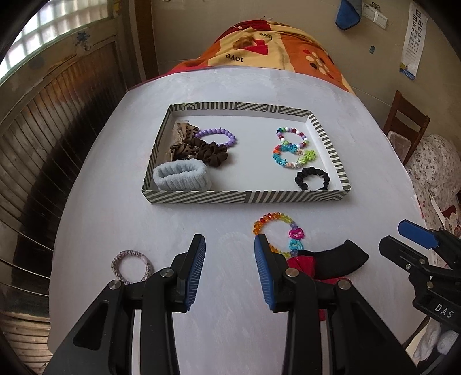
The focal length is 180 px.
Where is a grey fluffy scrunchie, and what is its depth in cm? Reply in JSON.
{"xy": [180, 175], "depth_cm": 23.0}
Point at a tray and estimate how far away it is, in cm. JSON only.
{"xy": [250, 176], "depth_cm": 29.2}
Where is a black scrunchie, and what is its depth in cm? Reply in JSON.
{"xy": [301, 175], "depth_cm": 29.0}
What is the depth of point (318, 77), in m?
0.42
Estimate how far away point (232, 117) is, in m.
0.37
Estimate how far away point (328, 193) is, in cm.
25.0
